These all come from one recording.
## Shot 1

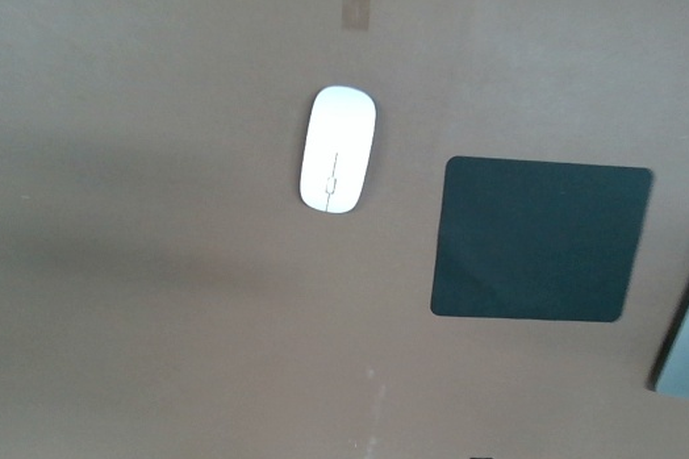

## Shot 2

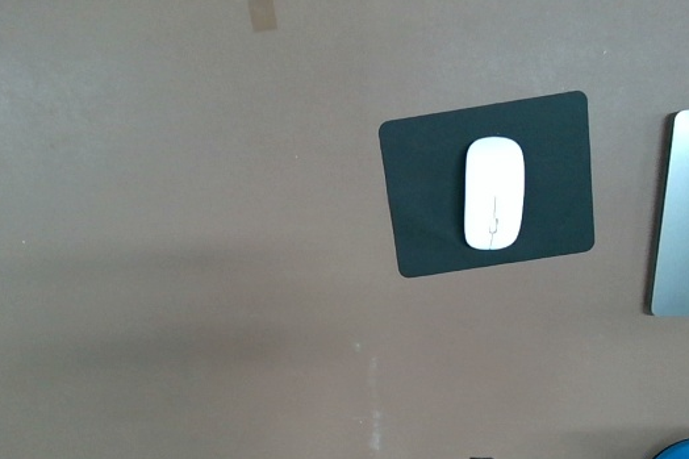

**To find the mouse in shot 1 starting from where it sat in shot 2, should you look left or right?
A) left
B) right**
A

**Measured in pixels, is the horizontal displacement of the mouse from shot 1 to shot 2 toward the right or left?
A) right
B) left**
A

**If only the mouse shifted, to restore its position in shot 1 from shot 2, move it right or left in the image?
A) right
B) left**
B

